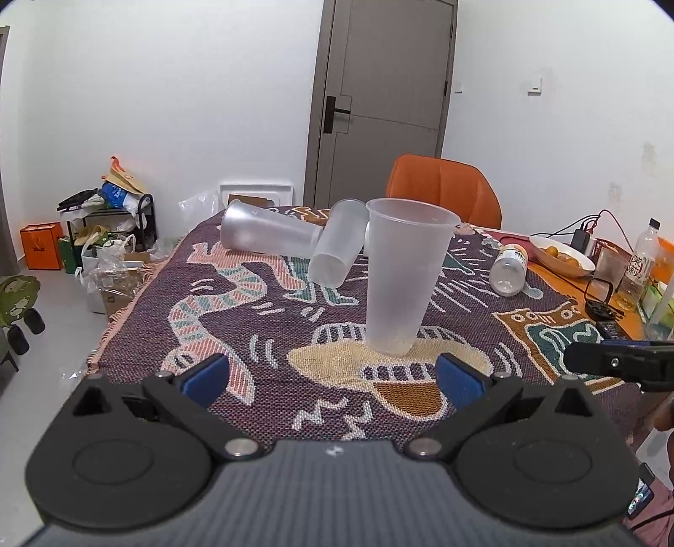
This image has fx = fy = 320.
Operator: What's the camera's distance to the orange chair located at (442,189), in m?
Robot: The orange chair located at (442,189) sits about 1.062 m away.
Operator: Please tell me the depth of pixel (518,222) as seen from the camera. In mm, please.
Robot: It's roughly 1230 mm from the lens.
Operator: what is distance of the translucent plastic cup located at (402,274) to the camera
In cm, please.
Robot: Roughly 26.8 cm.
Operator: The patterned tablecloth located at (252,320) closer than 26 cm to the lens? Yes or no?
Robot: no
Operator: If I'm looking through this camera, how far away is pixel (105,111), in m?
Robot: It's about 1.373 m away.
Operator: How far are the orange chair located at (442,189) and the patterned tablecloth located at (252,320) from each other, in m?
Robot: About 0.947 m apart.
